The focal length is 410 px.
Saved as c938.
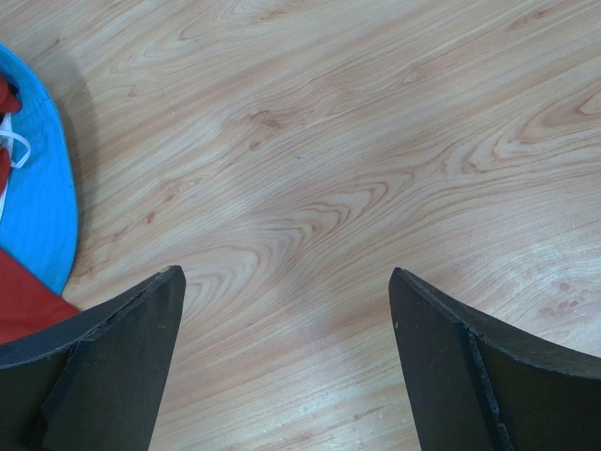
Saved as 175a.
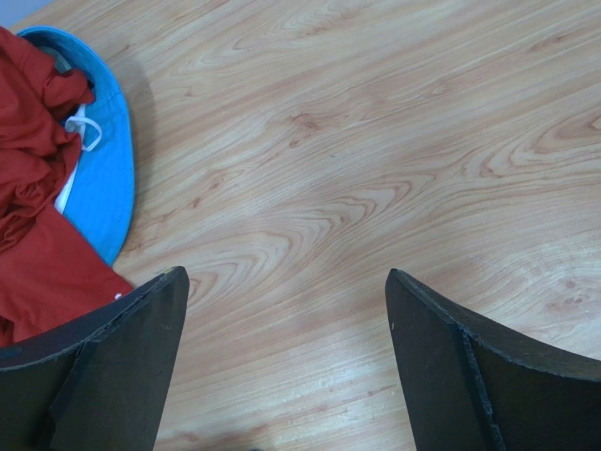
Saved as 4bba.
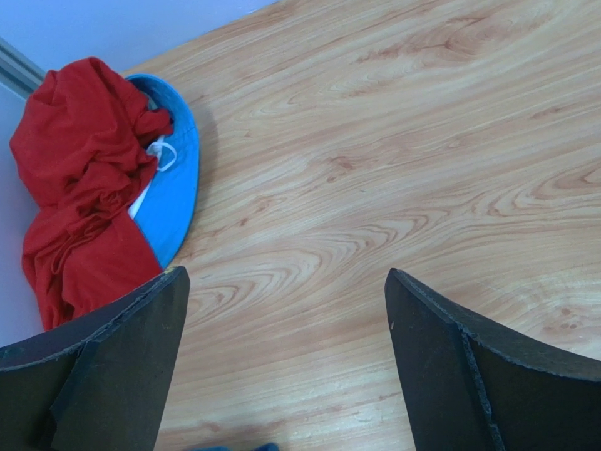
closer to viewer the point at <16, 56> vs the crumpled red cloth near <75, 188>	The crumpled red cloth near <75, 188>.
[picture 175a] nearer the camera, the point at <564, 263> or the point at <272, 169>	The point at <564, 263>.
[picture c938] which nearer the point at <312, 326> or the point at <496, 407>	The point at <496, 407>.
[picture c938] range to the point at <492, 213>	26.2 centimeters.
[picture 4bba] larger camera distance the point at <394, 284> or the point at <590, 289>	The point at <590, 289>.
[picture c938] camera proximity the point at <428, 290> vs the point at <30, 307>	The point at <428, 290>.
